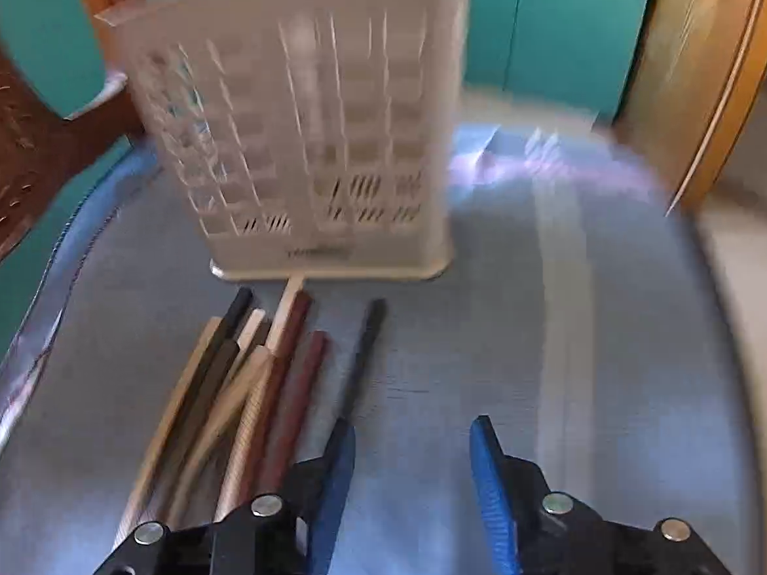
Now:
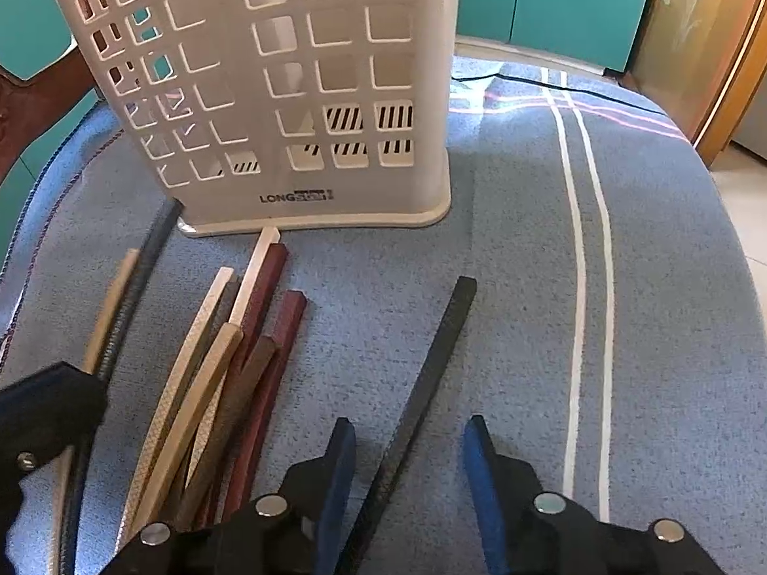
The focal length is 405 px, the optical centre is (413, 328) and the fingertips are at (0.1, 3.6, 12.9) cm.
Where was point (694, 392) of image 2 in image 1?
[668, 415]
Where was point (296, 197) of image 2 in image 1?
[319, 252]
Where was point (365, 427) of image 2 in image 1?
[377, 446]
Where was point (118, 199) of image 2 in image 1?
[150, 239]
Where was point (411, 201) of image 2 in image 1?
[418, 258]
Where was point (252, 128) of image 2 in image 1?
[288, 192]
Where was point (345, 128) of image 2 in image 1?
[366, 196]
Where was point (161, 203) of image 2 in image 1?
[191, 246]
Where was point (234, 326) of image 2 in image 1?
[264, 360]
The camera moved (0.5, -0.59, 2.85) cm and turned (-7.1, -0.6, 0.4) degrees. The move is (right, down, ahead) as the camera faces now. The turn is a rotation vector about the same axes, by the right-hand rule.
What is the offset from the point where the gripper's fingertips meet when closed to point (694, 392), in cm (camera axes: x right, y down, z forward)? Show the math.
Match in image 1: (668, 415)
Lens distortion: too large to triangulate
Depth ≈ 12.0 cm
Right of the camera ≈ 10.3 cm
Down from the camera ≈ 2.4 cm
From the fingertips = (right, down, depth) - fingertips = (10.3, 2.4, 12.0) - (0.1, 3.6, 12.9) = (10.2, -1.2, -0.9) cm
Is that point where the fingertips would close? no
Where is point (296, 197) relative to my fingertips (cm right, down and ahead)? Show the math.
Match in image 1: (319, 252)
Lens distortion: too large to triangulate
Depth ≈ 15.5 cm
Right of the camera ≈ -4.8 cm
Down from the camera ≈ -5.4 cm
From the fingertips = (right, down, depth) - fingertips = (-4.8, -5.4, 15.5) - (0.1, 3.6, 12.9) = (-4.9, -9.0, 2.6) cm
Is that point where the fingertips would close? no
